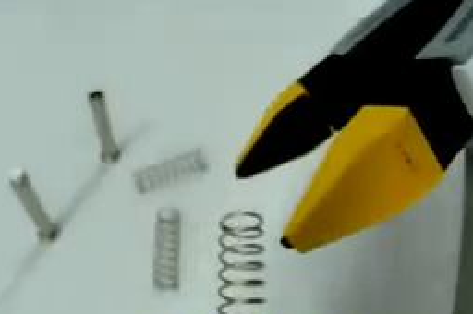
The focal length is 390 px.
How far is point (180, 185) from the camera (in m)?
0.27
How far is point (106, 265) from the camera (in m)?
0.22
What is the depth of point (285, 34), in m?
0.42
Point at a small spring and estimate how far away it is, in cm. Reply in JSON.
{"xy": [169, 170], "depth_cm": 26.8}
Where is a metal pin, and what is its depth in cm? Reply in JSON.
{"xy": [21, 183], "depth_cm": 19.5}
